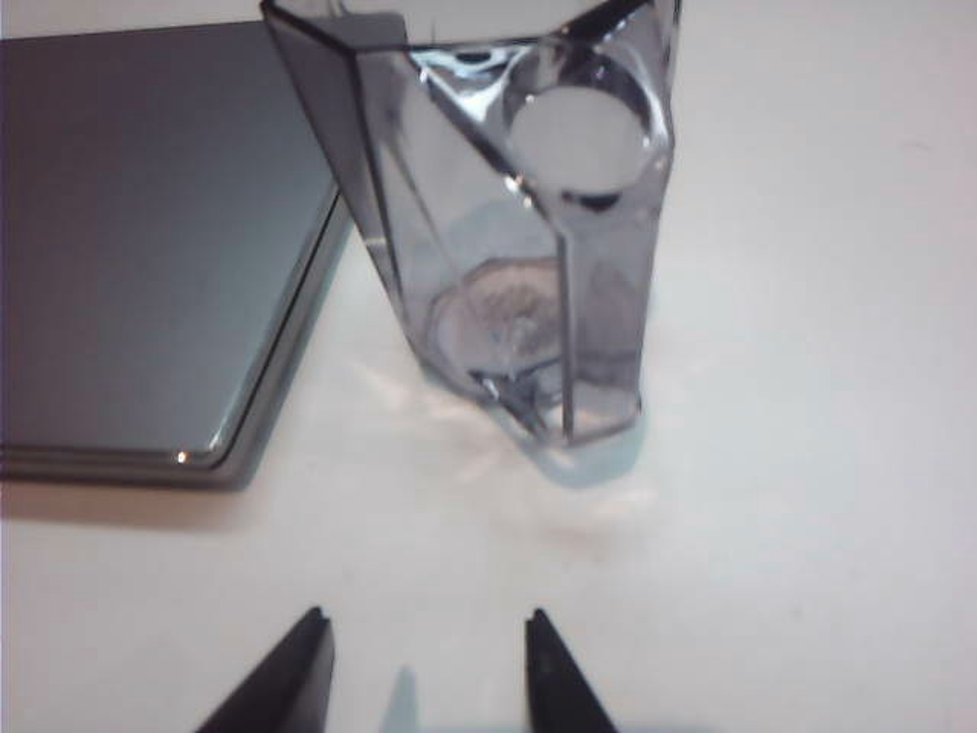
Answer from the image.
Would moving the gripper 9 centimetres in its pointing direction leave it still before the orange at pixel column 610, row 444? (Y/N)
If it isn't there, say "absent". absent
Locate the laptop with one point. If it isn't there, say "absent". column 145, row 229
